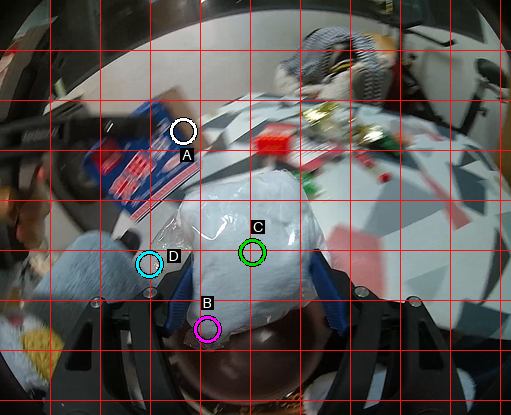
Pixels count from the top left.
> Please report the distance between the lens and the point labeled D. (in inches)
32.8 inches.
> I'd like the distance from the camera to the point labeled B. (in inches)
3.4 inches.
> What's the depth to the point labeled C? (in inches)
4.0 inches.
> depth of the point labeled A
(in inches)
6.5 inches.
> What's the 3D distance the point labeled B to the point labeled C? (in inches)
1.9 inches.
